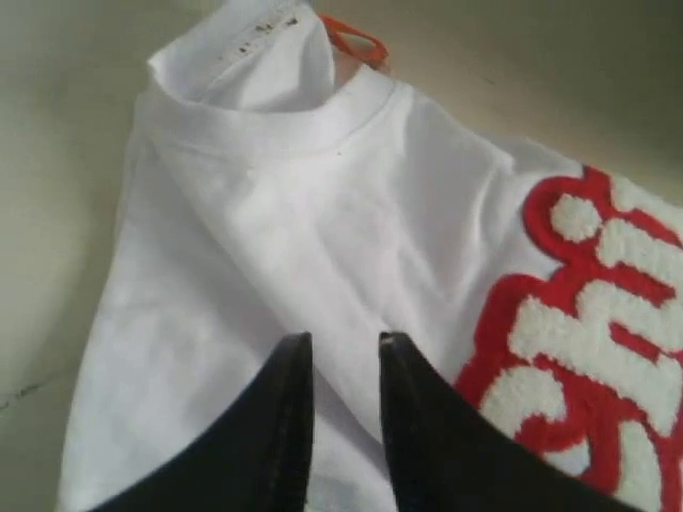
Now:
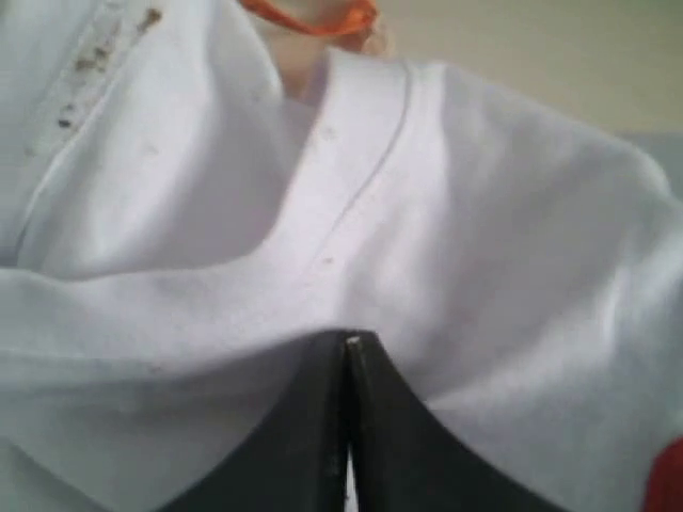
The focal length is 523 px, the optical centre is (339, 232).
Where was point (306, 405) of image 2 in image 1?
on the gripper
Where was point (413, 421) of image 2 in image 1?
on the gripper
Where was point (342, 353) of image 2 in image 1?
on the gripper
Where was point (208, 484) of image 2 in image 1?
on the gripper
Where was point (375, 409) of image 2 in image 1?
on the gripper
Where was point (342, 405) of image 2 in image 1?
on the gripper
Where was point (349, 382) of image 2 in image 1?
on the gripper
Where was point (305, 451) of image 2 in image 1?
on the gripper
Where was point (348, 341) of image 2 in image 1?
on the gripper
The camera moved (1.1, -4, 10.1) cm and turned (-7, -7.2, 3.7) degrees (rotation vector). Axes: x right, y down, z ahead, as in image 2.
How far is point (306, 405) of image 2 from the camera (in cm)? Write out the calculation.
Same point in image 1: it moves with the camera, so can't triangulate
Estimated depth ≈ 8.5 cm
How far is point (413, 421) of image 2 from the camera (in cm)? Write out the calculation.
Same point in image 1: it moves with the camera, so can't triangulate
Estimated depth ≈ 8.0 cm
